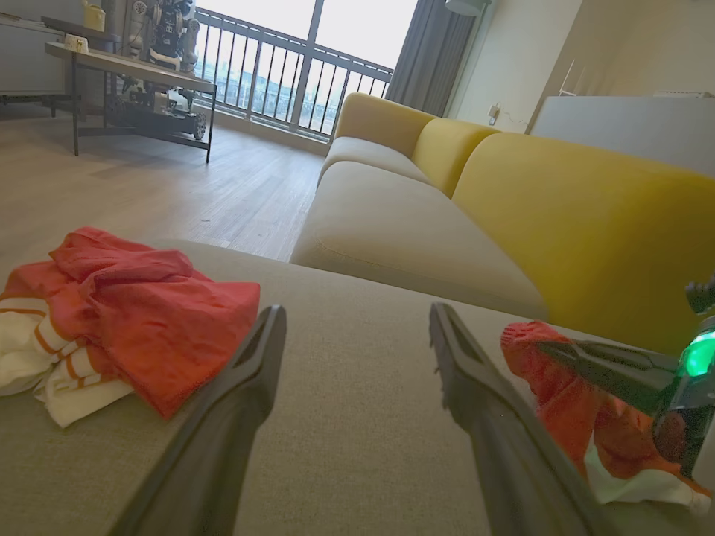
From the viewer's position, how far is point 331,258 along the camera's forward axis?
2.417ft

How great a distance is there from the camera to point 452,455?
0.279m

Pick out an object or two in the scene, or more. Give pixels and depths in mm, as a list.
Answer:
- yellow backrest (587, 209): 842 mm

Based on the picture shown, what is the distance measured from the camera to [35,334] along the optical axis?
0.774 feet

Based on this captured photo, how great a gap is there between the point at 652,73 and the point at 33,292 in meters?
2.130

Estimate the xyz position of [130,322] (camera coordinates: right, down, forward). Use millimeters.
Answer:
(-156, 38, 246)

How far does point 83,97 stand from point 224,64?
1662mm

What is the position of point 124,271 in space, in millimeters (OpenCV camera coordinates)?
(-165, 2, 254)

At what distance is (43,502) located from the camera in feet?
0.602

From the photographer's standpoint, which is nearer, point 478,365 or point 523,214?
point 478,365

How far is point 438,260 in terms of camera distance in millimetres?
786

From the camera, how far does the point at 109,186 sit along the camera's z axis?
1.573m

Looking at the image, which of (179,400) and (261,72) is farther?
(261,72)

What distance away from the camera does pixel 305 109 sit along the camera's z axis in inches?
154.66

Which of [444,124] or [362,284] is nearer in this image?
[362,284]

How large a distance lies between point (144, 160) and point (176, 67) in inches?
37.64

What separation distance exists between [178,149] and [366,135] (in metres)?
1.387

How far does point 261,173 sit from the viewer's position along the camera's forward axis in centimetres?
246.4
